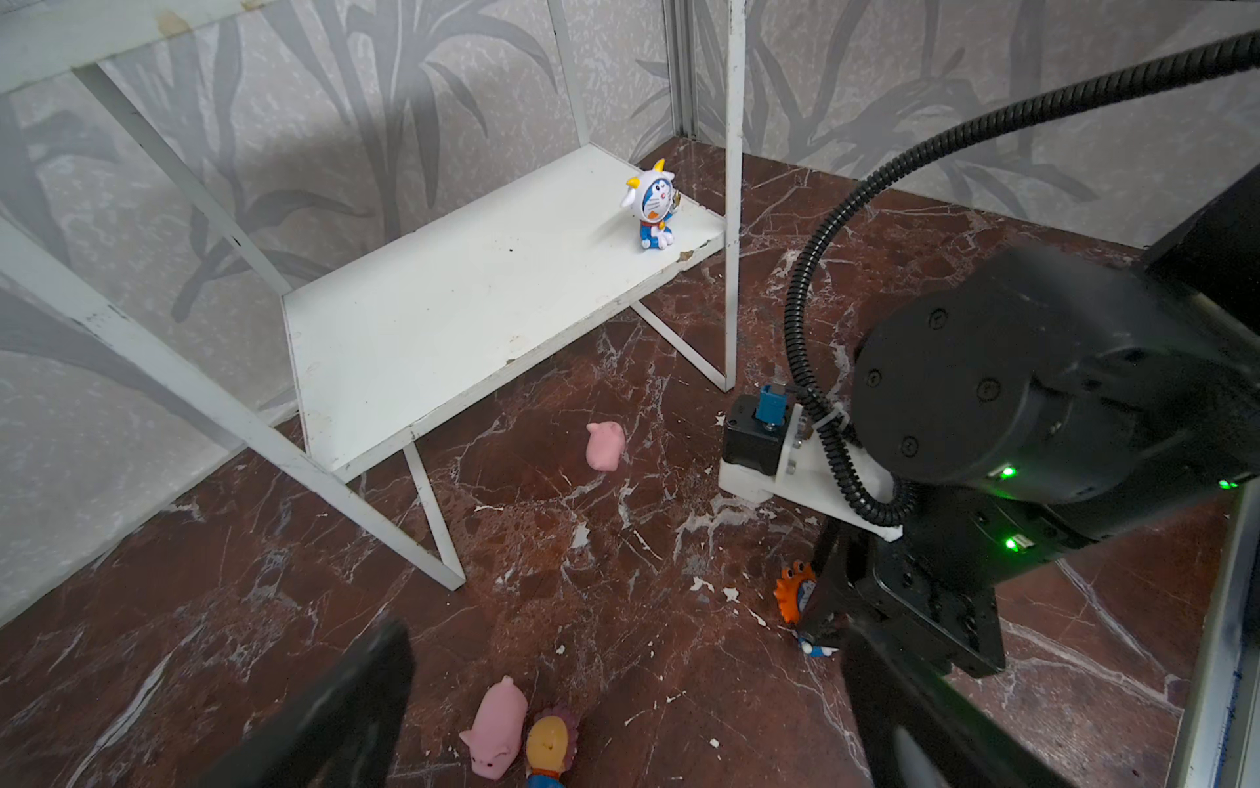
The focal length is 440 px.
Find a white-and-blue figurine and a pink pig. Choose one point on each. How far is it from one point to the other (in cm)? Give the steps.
White-and-blue figurine: at (653, 198), depth: about 27.5 cm
Pink pig: at (492, 740), depth: about 27.0 cm
Difference in the image plane: about 32.7 cm
Depth difference = 27.5 - 27.0 = 0.5 cm
Straight-line distance = sqrt(difference in the image plane^2 + depth difference^2) = sqrt(32.7^2 + 0.5^2) = 32.7 cm
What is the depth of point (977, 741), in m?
0.062
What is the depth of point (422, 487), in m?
0.419
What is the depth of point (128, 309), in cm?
41.5
